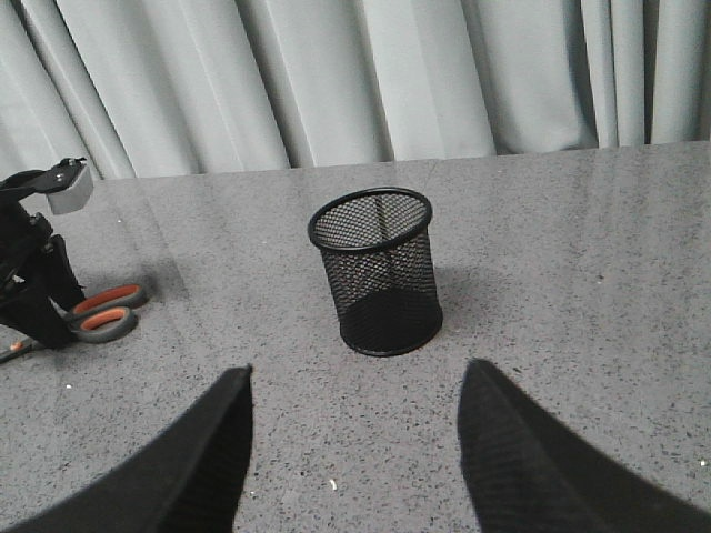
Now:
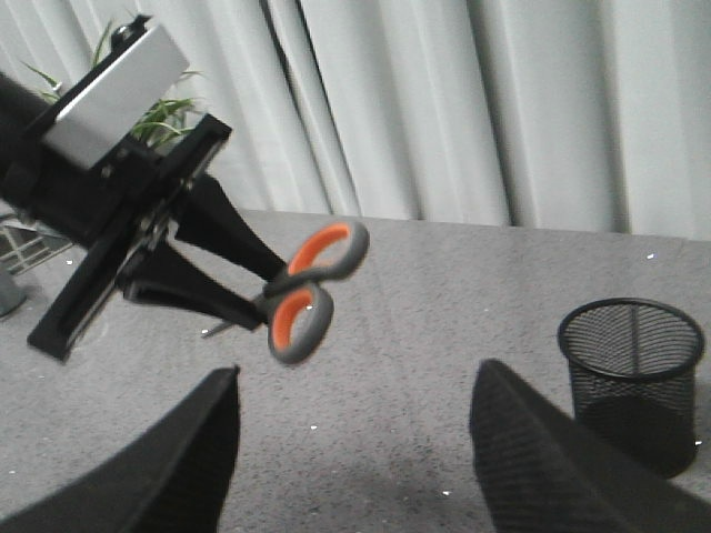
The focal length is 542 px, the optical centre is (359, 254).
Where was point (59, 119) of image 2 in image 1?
moved
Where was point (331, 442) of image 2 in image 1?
[89, 395]
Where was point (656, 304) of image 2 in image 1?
[394, 190]
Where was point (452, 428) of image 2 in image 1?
[224, 351]
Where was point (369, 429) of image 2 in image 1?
[134, 373]
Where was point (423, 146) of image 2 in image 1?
[191, 91]
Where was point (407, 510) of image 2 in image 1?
hidden
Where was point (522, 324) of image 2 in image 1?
[297, 249]
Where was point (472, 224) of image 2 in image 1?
[253, 171]
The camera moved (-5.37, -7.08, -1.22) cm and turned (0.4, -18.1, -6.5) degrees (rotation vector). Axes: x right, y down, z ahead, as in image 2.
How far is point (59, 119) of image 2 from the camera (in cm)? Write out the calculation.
Match in image 1: it moved, so can't triangulate
Estimated depth ≈ 25.7 cm
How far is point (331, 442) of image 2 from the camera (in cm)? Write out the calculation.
Match in image 1: (89, 395)
Lens distortion: small
With the camera's turn undone = (89, 395) rotated by (-0.4, 18.1, 6.5) degrees = (266, 366)
Parallax in y = 366 − 442 = -76 px
Pixels from centre = 366 − 254 = 112 px
Depth = (focal length × move down − pixels from centre × move ahead) / parallax = (542 × (-7.08) − 112 × (-1.22)) / (-76) = (-3837.36 − (-136.64)) / (-76) = -3700.72 / (-76) = 48.7 cm
